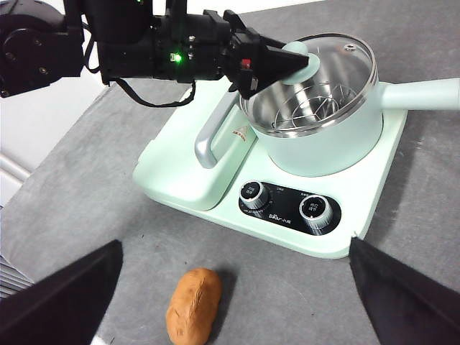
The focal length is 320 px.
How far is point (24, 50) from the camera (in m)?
0.267
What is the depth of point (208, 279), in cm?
40.2
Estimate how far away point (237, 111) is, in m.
0.464
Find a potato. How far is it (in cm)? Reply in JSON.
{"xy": [193, 307], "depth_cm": 37.8}
